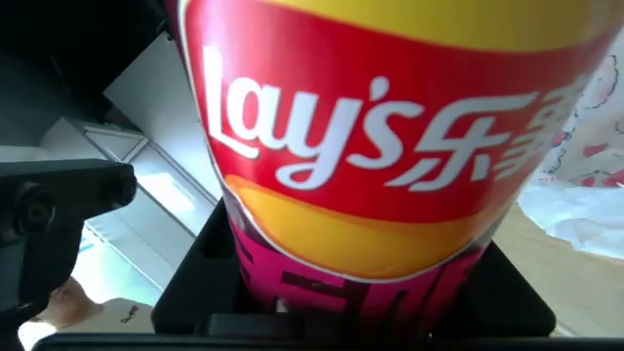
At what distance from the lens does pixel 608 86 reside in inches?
15.18

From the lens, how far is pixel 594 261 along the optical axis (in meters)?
0.284

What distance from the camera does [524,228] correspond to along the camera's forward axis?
1.255ft

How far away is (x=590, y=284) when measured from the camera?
0.275 metres
